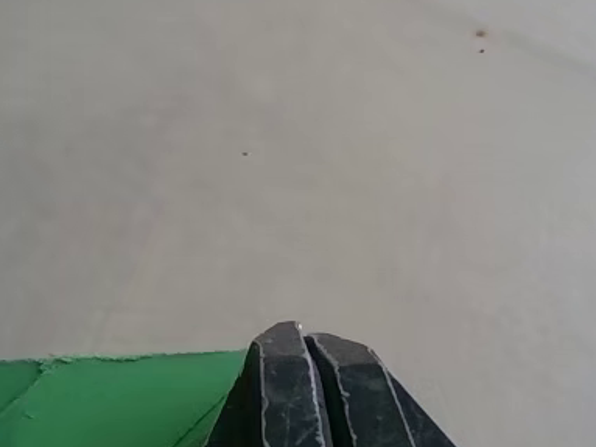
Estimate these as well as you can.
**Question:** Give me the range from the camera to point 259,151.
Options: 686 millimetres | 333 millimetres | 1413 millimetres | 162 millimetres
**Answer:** 162 millimetres

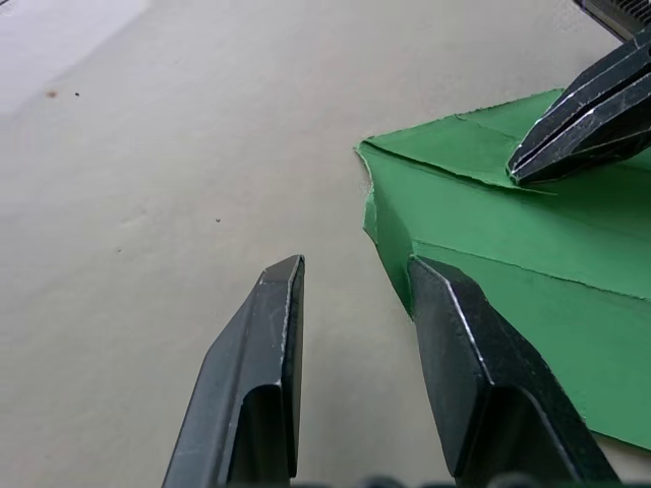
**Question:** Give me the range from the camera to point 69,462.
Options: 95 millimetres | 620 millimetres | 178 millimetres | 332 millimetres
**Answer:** 95 millimetres

